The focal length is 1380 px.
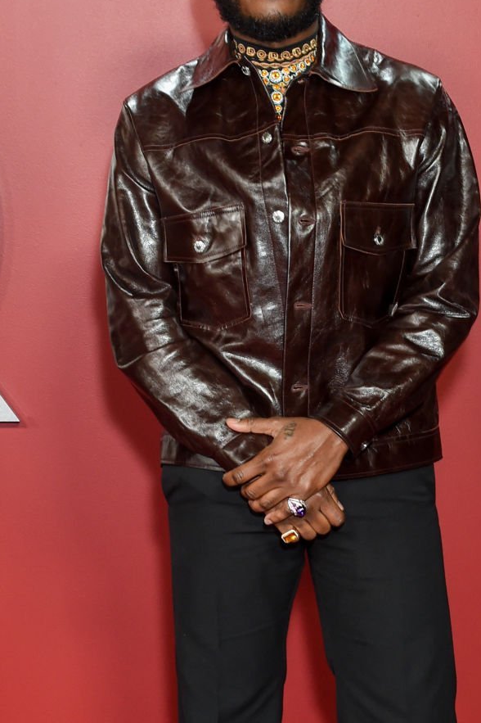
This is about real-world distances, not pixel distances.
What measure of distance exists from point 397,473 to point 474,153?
110 cm

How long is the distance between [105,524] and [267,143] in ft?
3.93

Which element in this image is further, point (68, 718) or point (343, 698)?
point (68, 718)

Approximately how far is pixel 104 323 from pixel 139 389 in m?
0.89

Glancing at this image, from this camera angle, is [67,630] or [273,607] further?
[67,630]

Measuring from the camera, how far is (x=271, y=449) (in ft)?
6.82

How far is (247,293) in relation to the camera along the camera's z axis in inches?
86.7

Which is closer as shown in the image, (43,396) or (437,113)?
(437,113)

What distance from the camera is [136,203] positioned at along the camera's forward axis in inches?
88.7

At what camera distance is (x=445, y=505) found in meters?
3.13

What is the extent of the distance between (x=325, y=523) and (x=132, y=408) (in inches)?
41.8

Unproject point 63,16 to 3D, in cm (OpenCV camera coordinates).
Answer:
(-37, -72, 301)

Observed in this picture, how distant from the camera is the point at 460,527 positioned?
313 centimetres

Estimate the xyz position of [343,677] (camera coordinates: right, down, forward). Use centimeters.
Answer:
(17, 51, 219)

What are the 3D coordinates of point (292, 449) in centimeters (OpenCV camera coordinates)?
(8, 13, 207)

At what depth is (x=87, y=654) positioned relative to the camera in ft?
10.3

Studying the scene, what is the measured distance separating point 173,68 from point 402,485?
1120 millimetres

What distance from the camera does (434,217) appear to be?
7.41 feet

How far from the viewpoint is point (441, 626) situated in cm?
218

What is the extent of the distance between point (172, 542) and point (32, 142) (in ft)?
3.77

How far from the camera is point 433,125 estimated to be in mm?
2268
